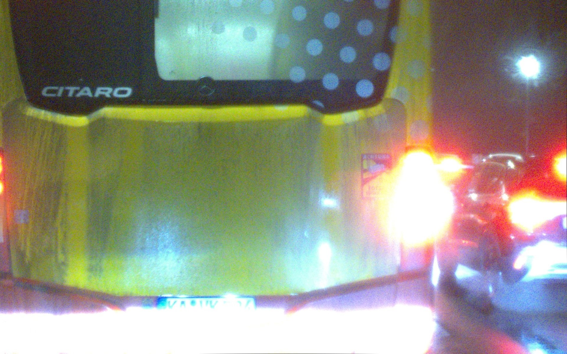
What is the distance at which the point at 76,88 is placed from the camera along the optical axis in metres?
5.35

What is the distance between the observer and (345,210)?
540 centimetres

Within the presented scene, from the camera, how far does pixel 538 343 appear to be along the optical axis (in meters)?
9.88

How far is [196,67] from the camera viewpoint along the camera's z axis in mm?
5338

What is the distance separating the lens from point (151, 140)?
535 centimetres

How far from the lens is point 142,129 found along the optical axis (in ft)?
17.6

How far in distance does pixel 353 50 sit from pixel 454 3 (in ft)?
1.98

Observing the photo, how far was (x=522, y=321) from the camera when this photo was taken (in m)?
9.98

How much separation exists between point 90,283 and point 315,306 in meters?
1.20

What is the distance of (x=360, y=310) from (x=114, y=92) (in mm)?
1739

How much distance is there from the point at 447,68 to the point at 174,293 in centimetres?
189

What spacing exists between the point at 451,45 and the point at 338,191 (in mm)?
958

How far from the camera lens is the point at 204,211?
536 cm

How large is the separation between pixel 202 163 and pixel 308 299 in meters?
0.91

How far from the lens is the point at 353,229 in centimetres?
539

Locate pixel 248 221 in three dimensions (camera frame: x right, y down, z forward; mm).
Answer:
(-176, 254, 5387)

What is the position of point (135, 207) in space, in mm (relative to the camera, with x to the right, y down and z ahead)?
(-773, 180, 5346)

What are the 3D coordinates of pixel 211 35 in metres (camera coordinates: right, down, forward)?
(-0.37, -0.72, 5.35)
